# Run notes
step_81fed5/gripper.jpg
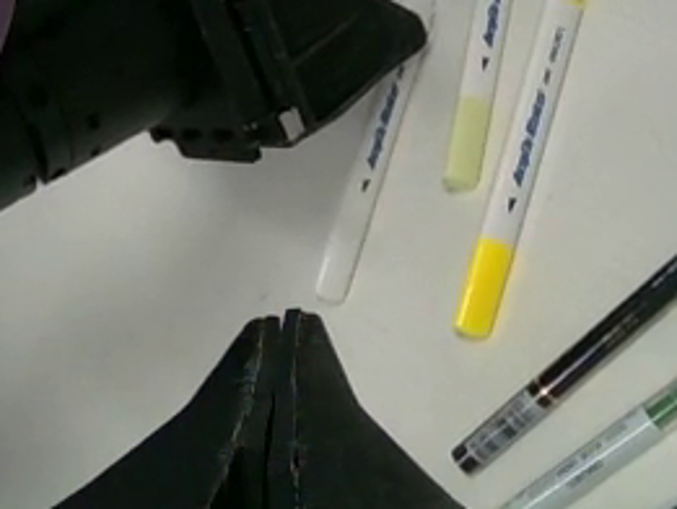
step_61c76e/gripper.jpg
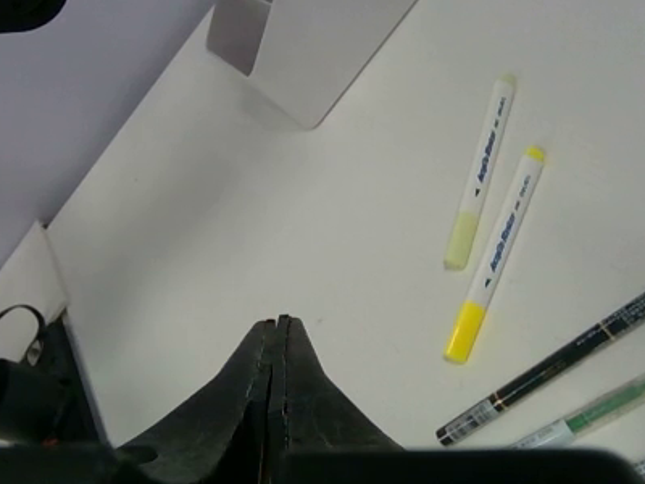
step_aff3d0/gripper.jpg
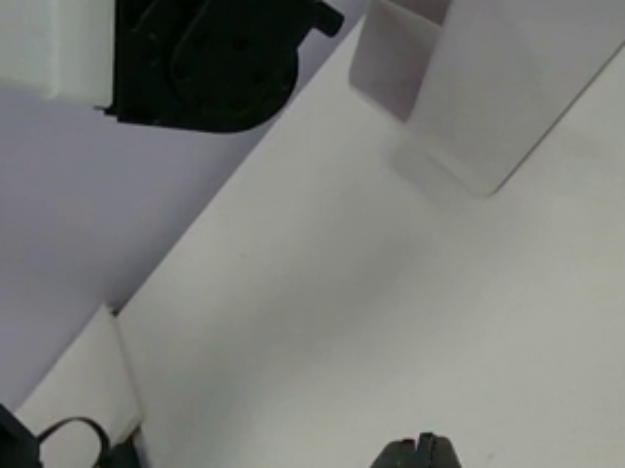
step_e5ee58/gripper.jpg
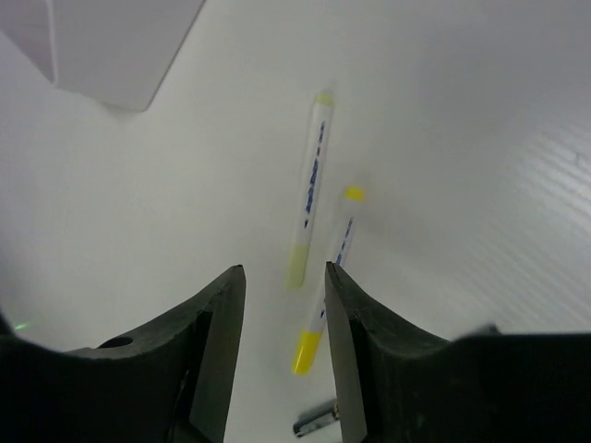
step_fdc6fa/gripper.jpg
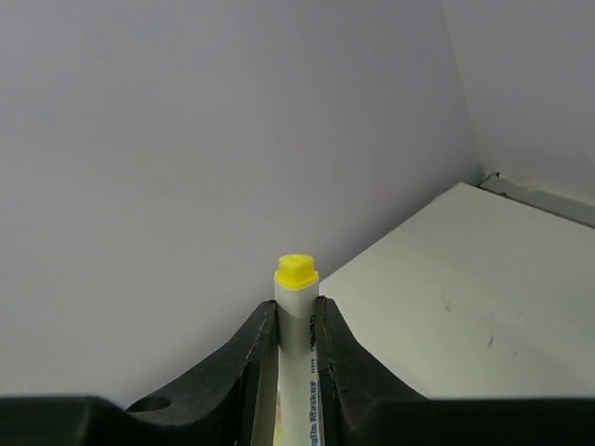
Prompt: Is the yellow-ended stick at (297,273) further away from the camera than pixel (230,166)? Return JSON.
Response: {"answer": false}

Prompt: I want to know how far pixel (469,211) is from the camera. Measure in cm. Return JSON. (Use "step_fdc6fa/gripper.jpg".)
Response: {"answer_cm": 47.2}

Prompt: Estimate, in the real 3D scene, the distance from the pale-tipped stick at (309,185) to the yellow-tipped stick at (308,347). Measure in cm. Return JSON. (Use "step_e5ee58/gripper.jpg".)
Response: {"answer_cm": 10.5}

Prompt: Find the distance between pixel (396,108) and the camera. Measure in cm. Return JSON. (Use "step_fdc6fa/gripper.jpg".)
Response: {"answer_cm": 47.7}

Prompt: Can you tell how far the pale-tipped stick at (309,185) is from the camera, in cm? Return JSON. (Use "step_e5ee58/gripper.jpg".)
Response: {"answer_cm": 23.4}

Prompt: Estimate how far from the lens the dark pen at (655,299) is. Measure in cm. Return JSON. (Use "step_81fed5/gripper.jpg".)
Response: {"answer_cm": 28.8}

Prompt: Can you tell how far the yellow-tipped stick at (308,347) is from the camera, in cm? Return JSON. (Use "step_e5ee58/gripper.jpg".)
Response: {"answer_cm": 23.6}

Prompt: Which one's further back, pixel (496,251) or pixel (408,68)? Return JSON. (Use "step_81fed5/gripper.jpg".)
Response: {"answer": "pixel (408,68)"}

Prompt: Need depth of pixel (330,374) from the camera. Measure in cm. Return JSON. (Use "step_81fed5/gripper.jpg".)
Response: {"answer_cm": 11.8}

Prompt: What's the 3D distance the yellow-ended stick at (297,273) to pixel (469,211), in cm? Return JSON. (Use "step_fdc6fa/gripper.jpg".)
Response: {"answer_cm": 37.5}

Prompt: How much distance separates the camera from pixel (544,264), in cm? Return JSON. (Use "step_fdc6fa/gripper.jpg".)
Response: {"answer_cm": 37.5}

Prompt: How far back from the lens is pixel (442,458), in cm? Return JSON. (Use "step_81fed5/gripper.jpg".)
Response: {"answer_cm": 32.2}

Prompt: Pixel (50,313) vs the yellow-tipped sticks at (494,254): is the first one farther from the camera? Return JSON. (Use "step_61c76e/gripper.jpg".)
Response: {"answer": true}

